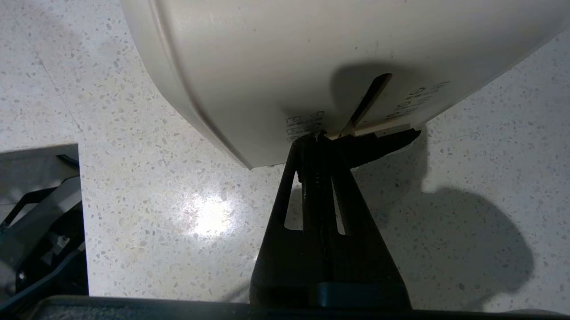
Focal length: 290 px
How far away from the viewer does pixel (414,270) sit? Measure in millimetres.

222 millimetres

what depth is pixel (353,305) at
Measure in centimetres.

6.5 centimetres

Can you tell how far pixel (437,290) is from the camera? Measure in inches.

8.7 inches

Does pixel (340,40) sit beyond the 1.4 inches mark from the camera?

Yes

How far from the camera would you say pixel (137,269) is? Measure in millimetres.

219 millimetres

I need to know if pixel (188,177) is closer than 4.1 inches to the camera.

No

